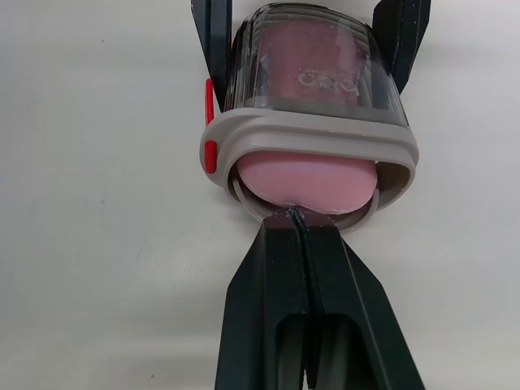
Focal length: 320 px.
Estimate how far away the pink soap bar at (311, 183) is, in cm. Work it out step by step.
True size ≈ 4.5 cm
Edge pixels: (240, 176), (373, 189)
Size in pixels = √((373 - 240)² + (189 - 176)²) = 134 px
Depth = focal length · true size / size in pixels = 320 · 4.5 / 134 = 10.7 cm
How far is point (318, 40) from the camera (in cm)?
11.9
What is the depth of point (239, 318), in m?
0.060
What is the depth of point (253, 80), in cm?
11.0
